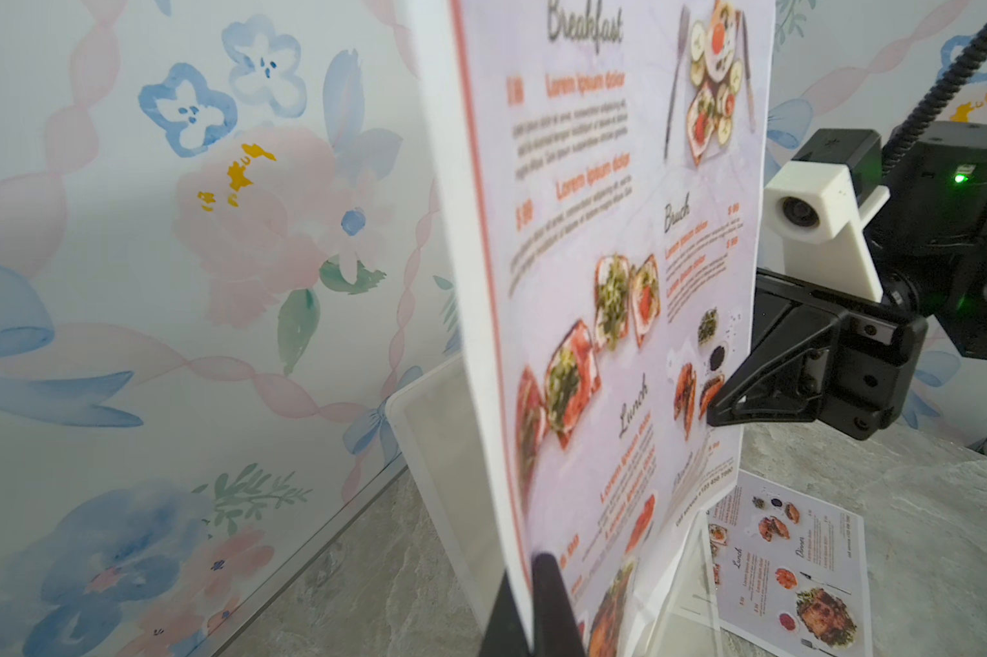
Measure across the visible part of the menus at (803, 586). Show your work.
Physical span ≈ 18.0 cm
Opposite edges: (717, 593), (867, 582)
Apparent span = √((867 − 717)² + (593 − 582)²) = 150 px
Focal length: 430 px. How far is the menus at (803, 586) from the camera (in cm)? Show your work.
Depth = focal length × physical span ÷ apparent span = 430 × 18.0 ÷ 150 = 51.6 cm
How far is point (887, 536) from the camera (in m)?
0.55
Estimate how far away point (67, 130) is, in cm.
28.7
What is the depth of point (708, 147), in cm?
15.9
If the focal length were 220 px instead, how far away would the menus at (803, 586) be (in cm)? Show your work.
Depth = focal length × physical span ÷ apparent span = 220 × 18.0 ÷ 150 = 26.4 cm
